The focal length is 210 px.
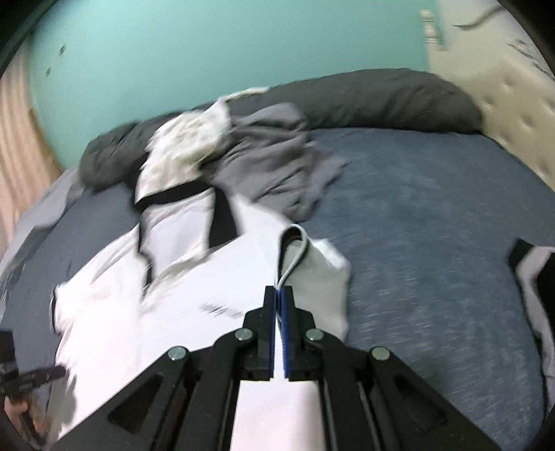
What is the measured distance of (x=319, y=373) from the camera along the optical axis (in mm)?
65

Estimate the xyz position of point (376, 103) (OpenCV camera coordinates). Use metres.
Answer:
(0.287, -0.380, 0.473)

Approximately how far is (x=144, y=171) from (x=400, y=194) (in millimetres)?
553

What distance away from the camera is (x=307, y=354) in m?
0.07

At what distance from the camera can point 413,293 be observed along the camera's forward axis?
0.648 feet

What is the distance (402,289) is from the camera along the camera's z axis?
205 mm

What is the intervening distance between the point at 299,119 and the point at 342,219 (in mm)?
354

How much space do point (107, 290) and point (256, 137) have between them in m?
0.41

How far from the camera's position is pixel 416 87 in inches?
16.00

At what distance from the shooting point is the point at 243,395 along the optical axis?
155 mm

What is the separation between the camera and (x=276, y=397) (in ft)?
0.49

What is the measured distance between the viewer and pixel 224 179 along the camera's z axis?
13.99 inches

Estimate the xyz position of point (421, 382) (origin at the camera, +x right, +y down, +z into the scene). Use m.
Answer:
(0.048, 0.048, 0.046)

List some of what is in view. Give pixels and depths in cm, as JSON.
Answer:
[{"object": "long dark grey pillow", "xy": [364, 97], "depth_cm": 48.0}]

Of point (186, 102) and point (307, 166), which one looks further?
point (186, 102)

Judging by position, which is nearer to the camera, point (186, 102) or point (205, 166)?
point (205, 166)

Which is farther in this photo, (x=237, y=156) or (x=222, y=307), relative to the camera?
(x=237, y=156)

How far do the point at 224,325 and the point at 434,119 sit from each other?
0.72 m
